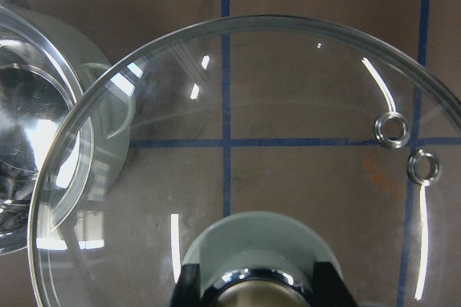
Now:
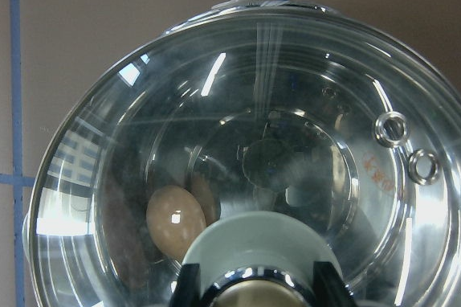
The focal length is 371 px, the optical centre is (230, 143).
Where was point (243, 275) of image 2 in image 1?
moved
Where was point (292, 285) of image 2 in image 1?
moved
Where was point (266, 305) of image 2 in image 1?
moved
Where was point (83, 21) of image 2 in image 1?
out of view
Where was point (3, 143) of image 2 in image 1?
out of view
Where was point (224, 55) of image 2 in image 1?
out of view
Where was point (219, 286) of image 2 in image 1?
moved
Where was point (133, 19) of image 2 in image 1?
out of view
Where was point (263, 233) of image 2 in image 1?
moved
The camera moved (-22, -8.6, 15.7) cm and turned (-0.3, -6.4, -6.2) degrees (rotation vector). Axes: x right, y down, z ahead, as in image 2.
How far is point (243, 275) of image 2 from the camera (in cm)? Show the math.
In image 1: it moved, so can't triangulate
Depth by eye ≈ 13.8 cm
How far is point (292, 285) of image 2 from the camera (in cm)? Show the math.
In image 1: it moved, so can't triangulate
Depth by eye ≈ 13.8 cm
